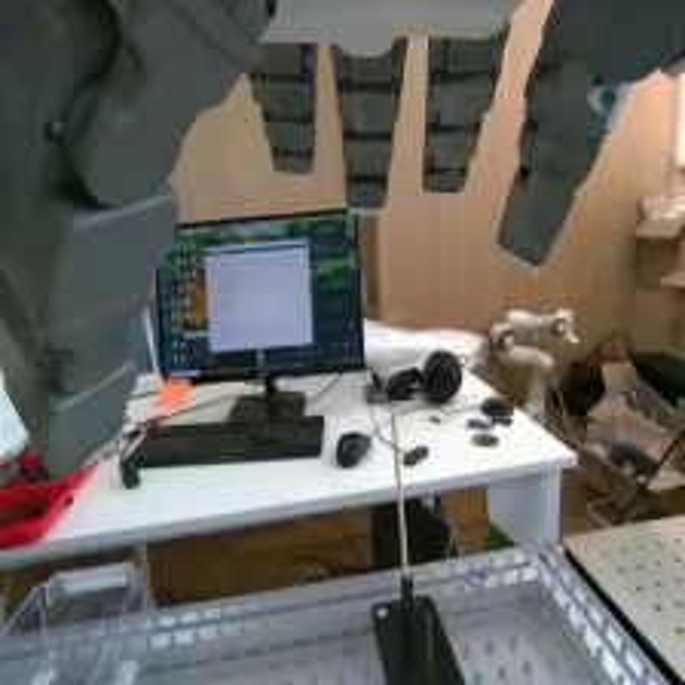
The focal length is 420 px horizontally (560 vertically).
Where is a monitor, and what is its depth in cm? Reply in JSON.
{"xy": [267, 298], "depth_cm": 109.7}
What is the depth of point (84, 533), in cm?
72.9
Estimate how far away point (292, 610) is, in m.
0.466
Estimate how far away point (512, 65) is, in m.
2.685
